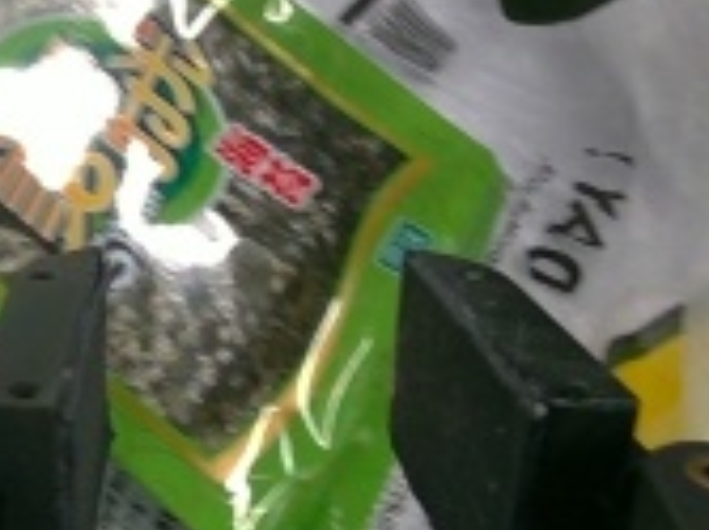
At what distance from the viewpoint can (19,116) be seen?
0.156 metres

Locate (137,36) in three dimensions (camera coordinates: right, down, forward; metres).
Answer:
(-0.042, -0.045, 0.177)

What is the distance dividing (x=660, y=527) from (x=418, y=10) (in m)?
0.190

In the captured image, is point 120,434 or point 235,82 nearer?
point 120,434

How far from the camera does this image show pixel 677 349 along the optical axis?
209mm

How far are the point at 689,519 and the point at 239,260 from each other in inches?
4.08

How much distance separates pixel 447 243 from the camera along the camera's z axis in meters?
0.185

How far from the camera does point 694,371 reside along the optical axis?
0.204m

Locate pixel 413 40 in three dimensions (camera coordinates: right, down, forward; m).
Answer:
(0.013, -0.055, 0.237)

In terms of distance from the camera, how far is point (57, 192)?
15.3 centimetres

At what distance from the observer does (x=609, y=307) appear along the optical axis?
222 millimetres

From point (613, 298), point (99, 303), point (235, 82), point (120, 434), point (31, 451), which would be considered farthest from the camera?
point (613, 298)

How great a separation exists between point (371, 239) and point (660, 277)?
0.268ft

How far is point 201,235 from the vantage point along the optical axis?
0.163m

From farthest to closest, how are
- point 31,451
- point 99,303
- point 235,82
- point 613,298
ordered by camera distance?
point 613,298 > point 235,82 > point 99,303 > point 31,451

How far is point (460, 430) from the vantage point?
0.305 ft

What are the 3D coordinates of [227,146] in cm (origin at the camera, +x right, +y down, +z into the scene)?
(-2.5, -2.3, 17.5)

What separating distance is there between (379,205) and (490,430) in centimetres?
10.0

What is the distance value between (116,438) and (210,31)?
0.089 m

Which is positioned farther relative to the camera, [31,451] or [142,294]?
[142,294]

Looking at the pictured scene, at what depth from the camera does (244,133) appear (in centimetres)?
17.9

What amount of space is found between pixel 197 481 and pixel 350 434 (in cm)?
3.0

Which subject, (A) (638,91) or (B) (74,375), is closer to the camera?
(B) (74,375)
